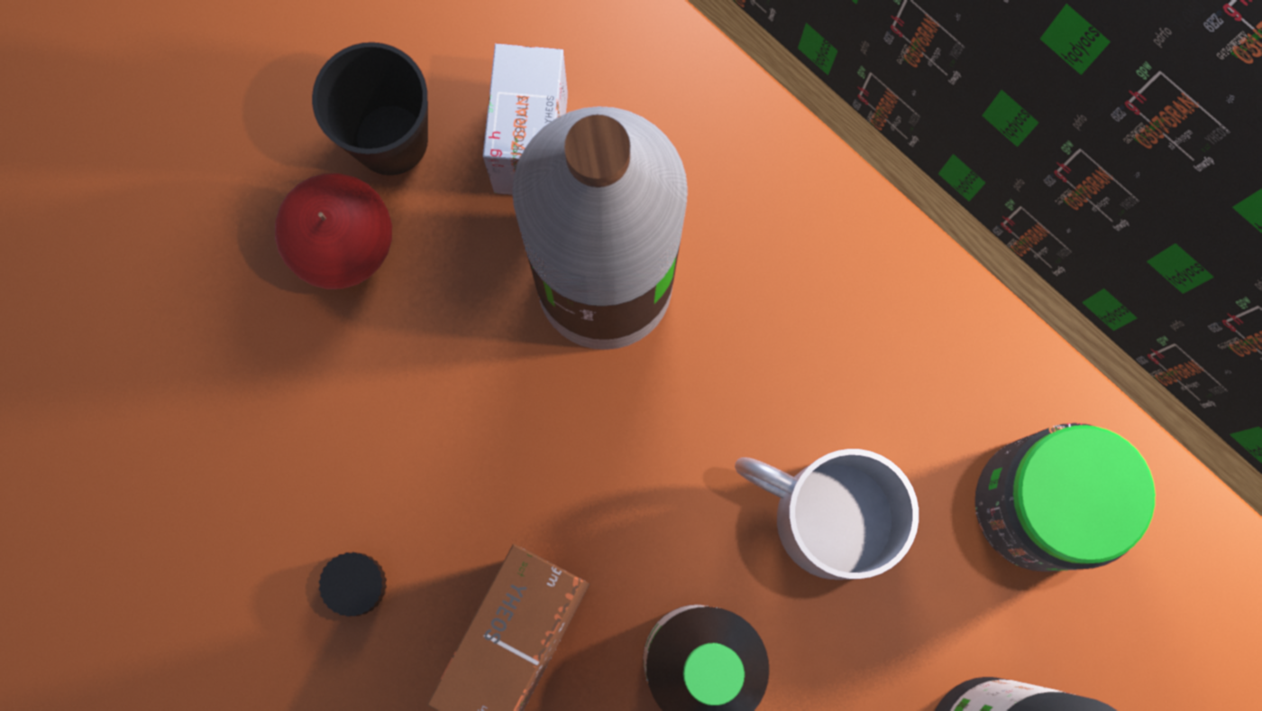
* **the mug at <841, 512> camera range:** 0.982 m.
* **point-to-point distance the point at <388, 340>–the jar at <1065, 498>:** 0.432 m.
* **camera-nearest of the bottle at <601, 223> and the cup at <374, 106>:** The bottle.
* **the jar at <1065, 498> distance from viewpoint:** 0.885 m.
* **the point at <1105, 512> camera distance:** 0.884 m.
* **depth to the point at <836, 215>:** 1.015 m.
